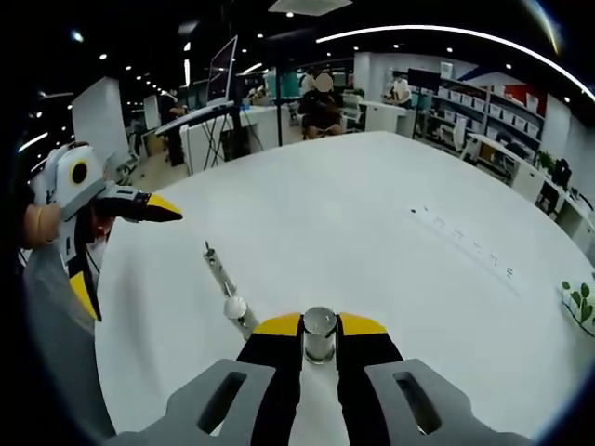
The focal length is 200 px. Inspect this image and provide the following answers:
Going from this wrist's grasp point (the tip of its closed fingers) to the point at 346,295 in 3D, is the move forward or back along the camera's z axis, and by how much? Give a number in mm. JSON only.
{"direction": "forward", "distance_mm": 82}

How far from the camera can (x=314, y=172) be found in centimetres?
45.5

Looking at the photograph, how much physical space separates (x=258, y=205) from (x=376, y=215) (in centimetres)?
20.9

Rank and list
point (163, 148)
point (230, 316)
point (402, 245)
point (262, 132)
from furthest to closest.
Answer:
point (163, 148) > point (262, 132) > point (402, 245) > point (230, 316)

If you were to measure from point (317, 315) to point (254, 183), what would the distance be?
364 millimetres

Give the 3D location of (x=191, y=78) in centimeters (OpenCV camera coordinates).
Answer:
(-274.8, -344.0, 294.1)

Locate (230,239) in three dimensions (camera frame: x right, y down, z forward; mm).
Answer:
(-121, 20, 280)

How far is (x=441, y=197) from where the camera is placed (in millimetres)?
373

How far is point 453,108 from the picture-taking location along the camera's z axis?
3.345m

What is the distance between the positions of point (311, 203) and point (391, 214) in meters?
0.143

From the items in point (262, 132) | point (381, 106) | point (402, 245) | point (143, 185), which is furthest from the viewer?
point (381, 106)

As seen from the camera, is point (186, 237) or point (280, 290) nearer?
point (280, 290)

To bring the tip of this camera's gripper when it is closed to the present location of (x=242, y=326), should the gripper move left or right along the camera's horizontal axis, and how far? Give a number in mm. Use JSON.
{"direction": "left", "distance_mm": 58}

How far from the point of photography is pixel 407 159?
551 millimetres

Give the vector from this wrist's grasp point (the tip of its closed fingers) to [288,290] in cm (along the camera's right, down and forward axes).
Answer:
(-2.8, 1.1, 8.9)

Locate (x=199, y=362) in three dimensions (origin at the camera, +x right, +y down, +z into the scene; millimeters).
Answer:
(-112, 138, 138)

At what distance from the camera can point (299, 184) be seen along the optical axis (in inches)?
15.98

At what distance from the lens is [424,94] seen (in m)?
2.902

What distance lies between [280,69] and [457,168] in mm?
1637

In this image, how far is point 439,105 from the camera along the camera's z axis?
360.8 cm

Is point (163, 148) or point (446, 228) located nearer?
point (446, 228)

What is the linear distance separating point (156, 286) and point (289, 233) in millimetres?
217

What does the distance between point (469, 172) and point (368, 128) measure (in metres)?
3.149

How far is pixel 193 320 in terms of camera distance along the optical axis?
176mm

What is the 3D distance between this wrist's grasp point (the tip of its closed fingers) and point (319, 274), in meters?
0.106

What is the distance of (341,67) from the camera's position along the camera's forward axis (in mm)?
4361
